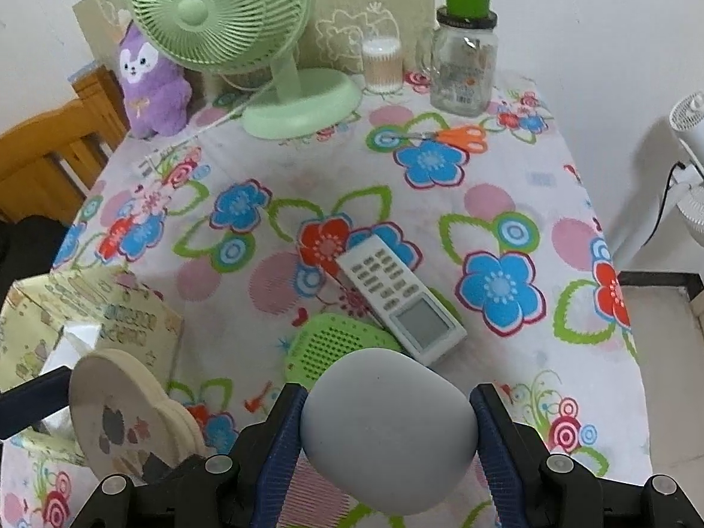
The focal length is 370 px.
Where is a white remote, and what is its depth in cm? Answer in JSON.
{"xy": [406, 307], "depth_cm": 28.8}
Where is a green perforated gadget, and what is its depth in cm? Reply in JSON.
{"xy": [326, 337], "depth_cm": 29.2}
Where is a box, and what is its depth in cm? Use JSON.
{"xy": [136, 320], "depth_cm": 24.1}
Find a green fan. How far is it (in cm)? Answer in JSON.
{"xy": [219, 20], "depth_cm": 24.6}
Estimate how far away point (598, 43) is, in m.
0.42
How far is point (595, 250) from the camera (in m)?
0.33
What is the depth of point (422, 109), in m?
0.45
